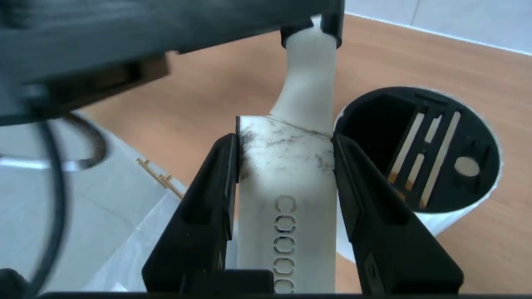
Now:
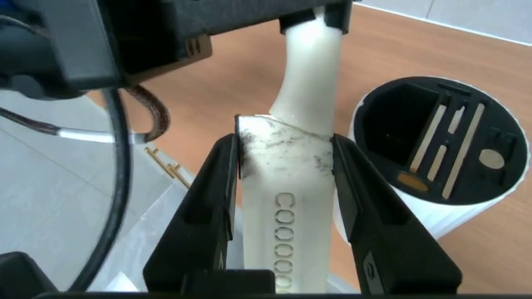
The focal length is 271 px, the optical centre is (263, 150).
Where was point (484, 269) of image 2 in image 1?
[469, 274]
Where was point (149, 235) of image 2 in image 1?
[144, 245]
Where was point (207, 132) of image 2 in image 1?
[195, 144]
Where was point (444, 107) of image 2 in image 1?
[422, 116]
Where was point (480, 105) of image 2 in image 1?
[456, 114]
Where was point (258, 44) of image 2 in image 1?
[247, 53]
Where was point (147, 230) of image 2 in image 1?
[143, 240]
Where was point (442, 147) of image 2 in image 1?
[420, 156]
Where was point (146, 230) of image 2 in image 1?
[142, 240]
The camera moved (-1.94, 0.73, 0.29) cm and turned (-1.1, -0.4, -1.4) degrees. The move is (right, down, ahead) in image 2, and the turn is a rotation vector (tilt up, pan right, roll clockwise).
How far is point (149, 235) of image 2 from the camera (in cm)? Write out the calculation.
Match in image 1: (144, 245)
Lens distortion: small
Corrected for the turn = (144, 245) rotated by (1.1, 0.4, 1.4) degrees = (145, 236)
Disparity in x = 145 - 149 = -4 px, too small to triangulate
Estimated depth ~ 128.8 cm
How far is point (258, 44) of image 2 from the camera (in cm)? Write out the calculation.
Match in image 1: (247, 53)
Lens distortion: small
Corrected for the turn = (247, 53) rotated by (1.1, 0.4, 1.4) degrees = (251, 47)
Disparity in x = 251 - 258 = -7 px, too small to triangulate
Estimated depth ~ 73.0 cm
